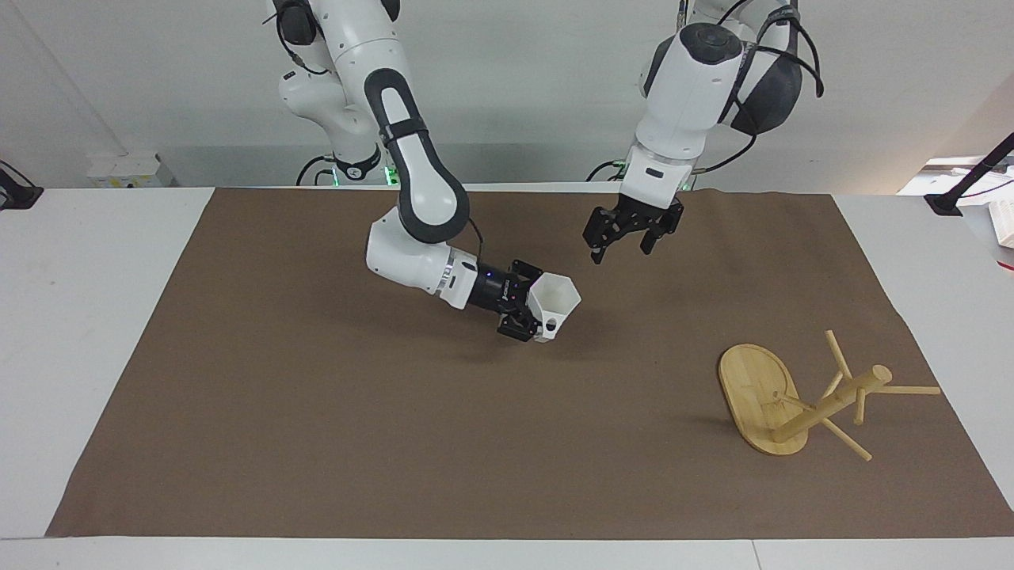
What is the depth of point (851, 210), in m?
1.235
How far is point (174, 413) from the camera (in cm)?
88.8
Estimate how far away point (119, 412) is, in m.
0.887
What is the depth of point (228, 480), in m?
0.824
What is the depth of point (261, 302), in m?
1.039
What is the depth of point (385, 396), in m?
0.920
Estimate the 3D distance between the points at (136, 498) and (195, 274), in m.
0.468
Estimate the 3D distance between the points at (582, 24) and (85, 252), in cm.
146.6
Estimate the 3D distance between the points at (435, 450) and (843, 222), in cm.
111.5
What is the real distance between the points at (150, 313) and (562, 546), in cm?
93.7
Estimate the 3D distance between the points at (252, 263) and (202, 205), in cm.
25.2
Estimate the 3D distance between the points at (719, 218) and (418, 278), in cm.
78.6
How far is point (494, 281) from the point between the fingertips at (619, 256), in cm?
20.7
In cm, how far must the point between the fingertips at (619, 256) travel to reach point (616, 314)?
27.8
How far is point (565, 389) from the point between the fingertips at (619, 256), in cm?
29.8
